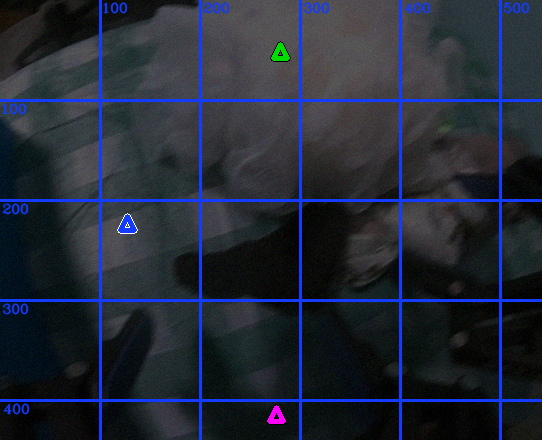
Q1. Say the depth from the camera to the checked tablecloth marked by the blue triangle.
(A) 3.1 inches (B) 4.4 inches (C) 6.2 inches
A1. (C) 6.2 inches

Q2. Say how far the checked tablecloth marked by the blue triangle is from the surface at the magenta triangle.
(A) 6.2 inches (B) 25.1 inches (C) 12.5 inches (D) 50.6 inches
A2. (A) 6.2 inches

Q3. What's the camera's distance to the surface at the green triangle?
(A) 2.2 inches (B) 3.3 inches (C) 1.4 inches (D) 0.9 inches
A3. (B) 3.3 inches

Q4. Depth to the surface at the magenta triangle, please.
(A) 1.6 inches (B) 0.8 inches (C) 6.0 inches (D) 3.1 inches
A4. (C) 6.0 inches

